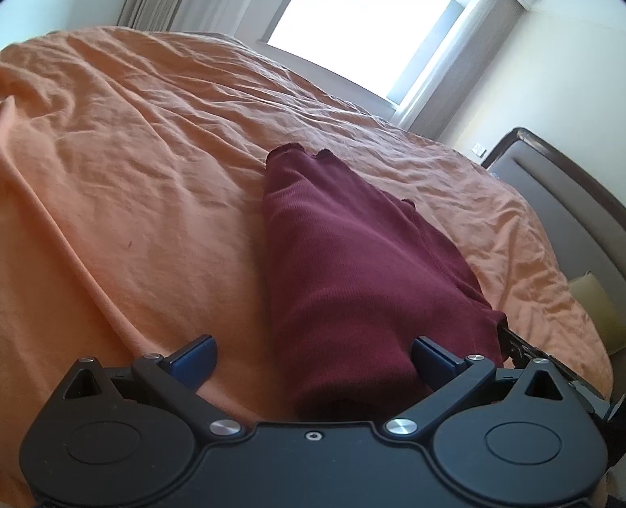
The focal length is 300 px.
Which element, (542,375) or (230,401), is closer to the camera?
(542,375)

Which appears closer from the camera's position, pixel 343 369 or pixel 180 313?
pixel 343 369

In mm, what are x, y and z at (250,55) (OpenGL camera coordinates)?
(-138, 444, -559)

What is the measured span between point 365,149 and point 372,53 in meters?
2.641

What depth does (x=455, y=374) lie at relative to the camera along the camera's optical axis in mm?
96

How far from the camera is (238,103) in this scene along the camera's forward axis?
16.16 inches

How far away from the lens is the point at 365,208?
0.258 metres

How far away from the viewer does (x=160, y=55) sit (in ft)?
1.417

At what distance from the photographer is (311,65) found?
2.315 m

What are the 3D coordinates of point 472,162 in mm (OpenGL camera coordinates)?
(575, 338, -951)

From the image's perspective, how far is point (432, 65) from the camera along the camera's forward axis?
2215 mm

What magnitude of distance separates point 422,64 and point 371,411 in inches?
127.71

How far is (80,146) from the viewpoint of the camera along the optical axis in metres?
0.181

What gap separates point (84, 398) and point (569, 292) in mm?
885

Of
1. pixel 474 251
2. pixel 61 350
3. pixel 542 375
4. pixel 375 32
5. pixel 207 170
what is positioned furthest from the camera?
pixel 375 32

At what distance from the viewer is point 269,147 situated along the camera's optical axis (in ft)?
1.176

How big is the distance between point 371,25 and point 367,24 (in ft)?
0.140
